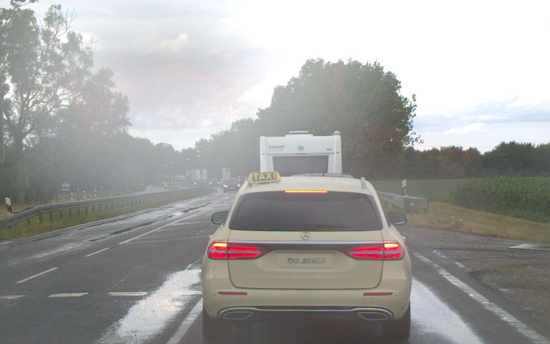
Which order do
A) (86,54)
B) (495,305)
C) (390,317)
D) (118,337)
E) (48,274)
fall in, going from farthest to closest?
1. (86,54)
2. (48,274)
3. (495,305)
4. (118,337)
5. (390,317)

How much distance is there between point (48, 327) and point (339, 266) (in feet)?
11.4

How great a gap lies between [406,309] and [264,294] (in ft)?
3.79

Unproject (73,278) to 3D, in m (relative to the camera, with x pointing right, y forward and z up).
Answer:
(-3.01, 18.42, -1.58)

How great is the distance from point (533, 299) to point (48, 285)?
21.8ft

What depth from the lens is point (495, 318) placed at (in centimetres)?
1238

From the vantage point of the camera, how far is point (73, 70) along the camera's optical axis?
2450 inches

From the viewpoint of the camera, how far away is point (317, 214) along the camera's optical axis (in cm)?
996

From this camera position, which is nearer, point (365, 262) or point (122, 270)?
point (365, 262)

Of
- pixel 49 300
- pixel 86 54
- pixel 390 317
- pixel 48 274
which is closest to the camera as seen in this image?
pixel 390 317

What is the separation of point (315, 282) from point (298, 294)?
0.58 feet

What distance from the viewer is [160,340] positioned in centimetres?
1079

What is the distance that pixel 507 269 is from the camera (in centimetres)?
1900

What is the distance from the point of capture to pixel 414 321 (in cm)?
998

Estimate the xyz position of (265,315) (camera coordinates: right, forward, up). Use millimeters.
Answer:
(-78, 9893, -1146)

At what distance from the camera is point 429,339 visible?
10274mm

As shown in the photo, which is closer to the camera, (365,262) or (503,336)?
(365,262)

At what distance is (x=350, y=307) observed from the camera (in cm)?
976

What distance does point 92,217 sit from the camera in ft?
170

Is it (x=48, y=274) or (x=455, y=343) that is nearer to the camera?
(x=455, y=343)

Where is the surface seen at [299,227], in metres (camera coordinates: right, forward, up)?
(0.20, 9.93, -0.44)

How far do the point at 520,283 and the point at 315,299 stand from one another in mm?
7858

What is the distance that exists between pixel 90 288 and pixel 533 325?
6619 millimetres
